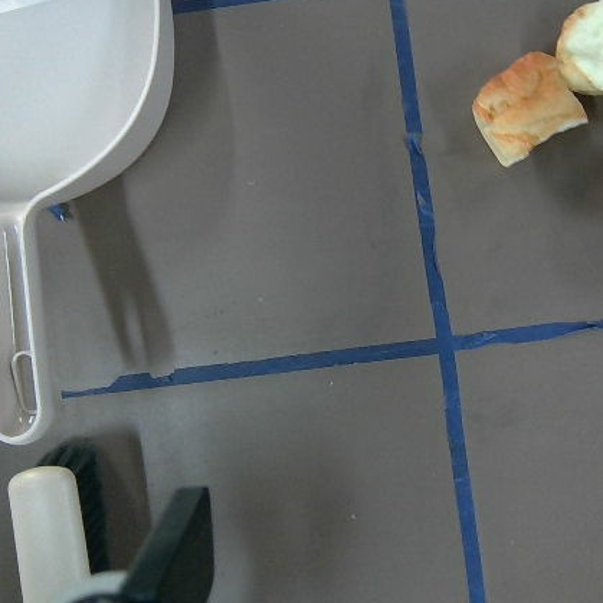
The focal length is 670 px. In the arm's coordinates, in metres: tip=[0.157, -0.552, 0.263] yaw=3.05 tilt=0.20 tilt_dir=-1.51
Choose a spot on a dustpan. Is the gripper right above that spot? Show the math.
Dustpan: at (35, 71)
Where the gripper would land: (397, 392)
Offset right in the image ≈ -0.228 m
Offset up in the image ≈ 0.212 m
Image right, in the arm's axes = (cos(yaw), sin(yaw)) = (cos(3.05), sin(3.05)) = (-0.996, 0.091)
Image up, in the arm's axes = (-sin(yaw), cos(yaw)) = (-0.091, -0.996)
Move = offset right × image right + offset up × image up = -0.228 × (-0.996, 0.091) + 0.212 × (-0.091, -0.996) = (0.208, -0.232) m
New position = tip + move = (0.157, -0.552) + (0.208, -0.232) = (0.365, -0.784) m
Distance to move = √(0.208² + (-0.232)²) = 0.312 m
Lined up (within 0.02 m)? 0.312 ≥ 0.02, so no
